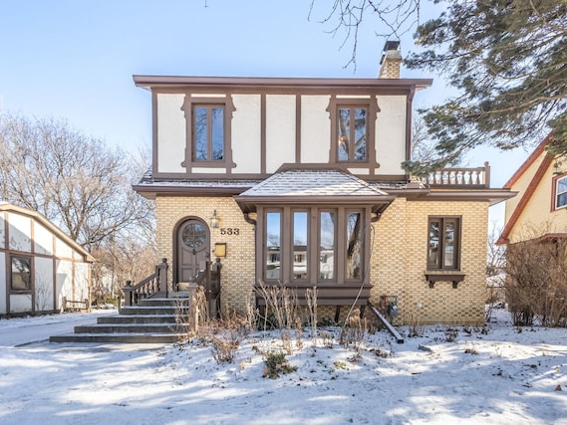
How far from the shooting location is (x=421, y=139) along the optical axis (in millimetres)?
15977

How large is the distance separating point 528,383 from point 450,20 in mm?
6044

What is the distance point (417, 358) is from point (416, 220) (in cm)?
466

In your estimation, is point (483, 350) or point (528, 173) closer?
point (483, 350)

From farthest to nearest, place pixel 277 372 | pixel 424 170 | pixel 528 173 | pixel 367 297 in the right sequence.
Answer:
pixel 528 173
pixel 367 297
pixel 424 170
pixel 277 372

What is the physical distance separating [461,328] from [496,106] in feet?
18.5

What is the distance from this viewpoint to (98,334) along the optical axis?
674cm

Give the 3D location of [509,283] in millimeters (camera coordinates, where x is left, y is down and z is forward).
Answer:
(-6300, 1967, 8218)

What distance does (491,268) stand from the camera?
11.4 meters

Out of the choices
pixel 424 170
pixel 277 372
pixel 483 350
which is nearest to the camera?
pixel 277 372

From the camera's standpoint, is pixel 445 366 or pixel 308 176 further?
pixel 308 176

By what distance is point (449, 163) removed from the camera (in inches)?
244

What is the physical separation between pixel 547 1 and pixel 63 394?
8.05 metres

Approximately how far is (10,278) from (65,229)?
989 cm

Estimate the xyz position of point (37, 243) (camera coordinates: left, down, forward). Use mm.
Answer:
(10908, 1369, 13732)

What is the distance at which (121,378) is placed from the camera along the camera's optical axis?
181 inches

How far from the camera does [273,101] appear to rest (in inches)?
354

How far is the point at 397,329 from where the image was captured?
7610mm

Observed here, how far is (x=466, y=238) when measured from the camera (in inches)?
346

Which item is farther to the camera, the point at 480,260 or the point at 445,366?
the point at 480,260

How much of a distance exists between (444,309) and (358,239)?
3.57 m

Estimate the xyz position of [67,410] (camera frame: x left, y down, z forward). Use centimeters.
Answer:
(260, 239, 371)

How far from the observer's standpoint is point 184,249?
349 inches
